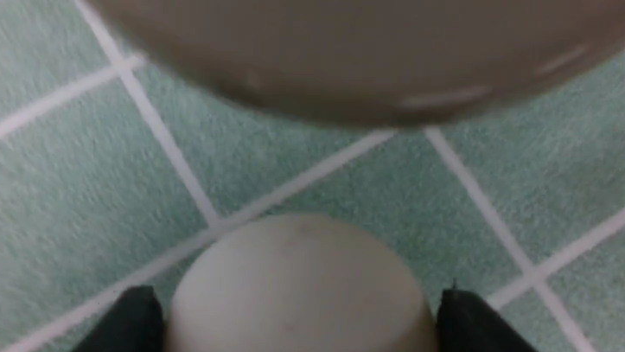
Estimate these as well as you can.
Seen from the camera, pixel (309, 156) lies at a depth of 0.156 m.
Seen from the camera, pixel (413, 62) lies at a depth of 0.065 m.
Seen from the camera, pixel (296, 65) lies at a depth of 0.066 m.
